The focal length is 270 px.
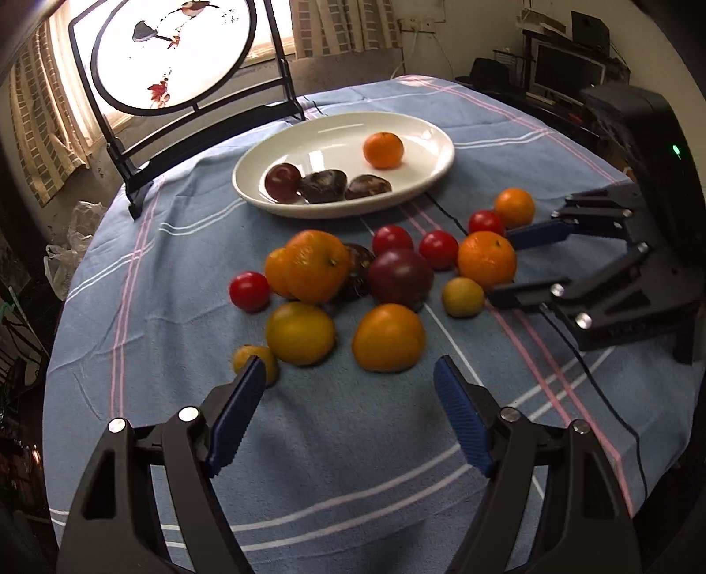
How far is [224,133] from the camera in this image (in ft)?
1.286

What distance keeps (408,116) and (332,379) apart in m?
0.346

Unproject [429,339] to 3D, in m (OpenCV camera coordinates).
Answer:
(0.049, 0.030, 0.161)

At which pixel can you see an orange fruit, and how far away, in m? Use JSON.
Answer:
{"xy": [388, 338], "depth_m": 0.136}

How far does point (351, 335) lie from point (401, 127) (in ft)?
0.997

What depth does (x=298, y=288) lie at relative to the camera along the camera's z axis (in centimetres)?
15.0

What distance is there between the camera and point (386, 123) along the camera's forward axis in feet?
1.094

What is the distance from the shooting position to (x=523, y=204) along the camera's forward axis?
7.36 inches

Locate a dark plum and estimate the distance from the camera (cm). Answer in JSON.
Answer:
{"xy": [283, 180], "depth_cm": 23.7}

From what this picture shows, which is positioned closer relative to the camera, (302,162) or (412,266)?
(412,266)

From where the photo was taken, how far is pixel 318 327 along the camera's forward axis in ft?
0.492

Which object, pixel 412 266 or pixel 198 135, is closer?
pixel 412 266

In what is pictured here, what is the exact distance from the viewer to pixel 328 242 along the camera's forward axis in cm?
15.4

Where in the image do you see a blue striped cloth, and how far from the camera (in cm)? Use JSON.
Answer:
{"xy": [353, 464], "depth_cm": 12.1}

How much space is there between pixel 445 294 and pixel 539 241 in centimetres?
9.3

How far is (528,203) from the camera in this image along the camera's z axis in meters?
0.187

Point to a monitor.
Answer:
(567, 71)

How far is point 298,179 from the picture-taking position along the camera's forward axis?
0.796 ft

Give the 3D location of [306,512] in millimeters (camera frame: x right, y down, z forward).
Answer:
(-22, 115, 104)

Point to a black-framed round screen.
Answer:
(177, 53)

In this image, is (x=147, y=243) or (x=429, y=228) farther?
(x=147, y=243)

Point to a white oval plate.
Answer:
(424, 177)

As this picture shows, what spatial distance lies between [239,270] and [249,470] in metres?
0.161
